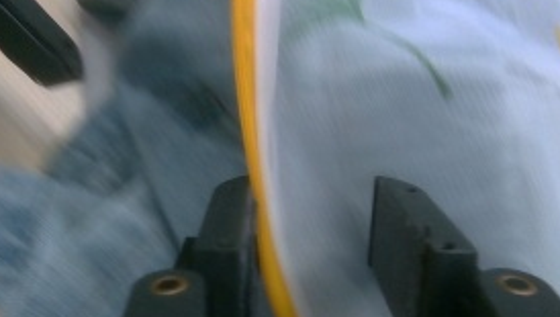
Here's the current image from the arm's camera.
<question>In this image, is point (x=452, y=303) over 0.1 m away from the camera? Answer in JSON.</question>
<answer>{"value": false}</answer>
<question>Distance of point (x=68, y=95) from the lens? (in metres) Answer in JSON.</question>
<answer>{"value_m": 0.193}</answer>
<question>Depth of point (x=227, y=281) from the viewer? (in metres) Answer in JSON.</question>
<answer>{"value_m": 0.072}</answer>
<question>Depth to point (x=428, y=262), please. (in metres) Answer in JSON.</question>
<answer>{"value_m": 0.073}</answer>
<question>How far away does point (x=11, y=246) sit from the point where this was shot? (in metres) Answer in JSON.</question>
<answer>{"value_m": 0.157}</answer>
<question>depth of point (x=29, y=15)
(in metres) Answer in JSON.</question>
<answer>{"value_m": 0.143}</answer>
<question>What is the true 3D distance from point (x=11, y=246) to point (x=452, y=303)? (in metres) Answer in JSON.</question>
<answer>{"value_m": 0.151}</answer>
